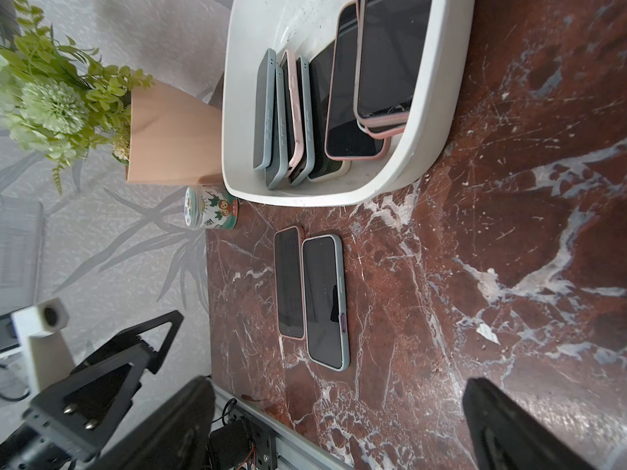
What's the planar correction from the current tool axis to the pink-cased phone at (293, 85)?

left by 6.0 centimeters, up by 9.8 centimeters

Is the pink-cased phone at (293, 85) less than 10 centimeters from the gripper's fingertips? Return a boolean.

false

